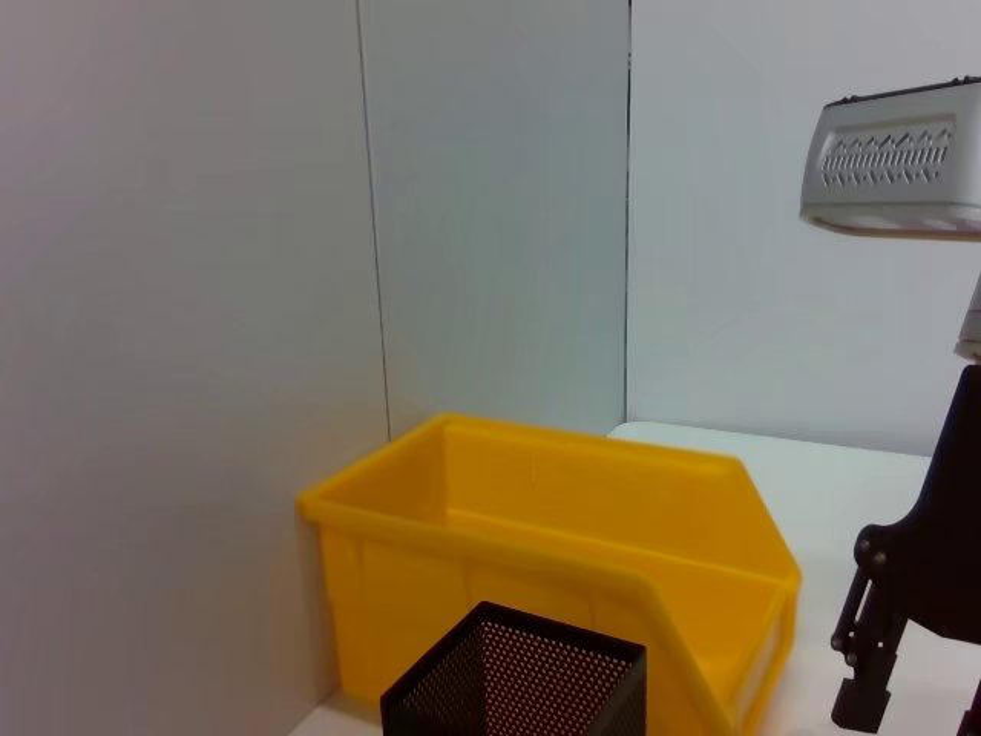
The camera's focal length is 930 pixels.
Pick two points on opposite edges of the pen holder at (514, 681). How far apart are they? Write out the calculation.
True span ≈ 8.6 cm
Edge pixels: (408, 669), (646, 669)
Span in the image = 646 − 408 = 238 px
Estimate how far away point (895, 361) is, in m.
0.800
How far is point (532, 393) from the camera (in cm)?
70.6
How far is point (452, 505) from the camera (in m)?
0.571
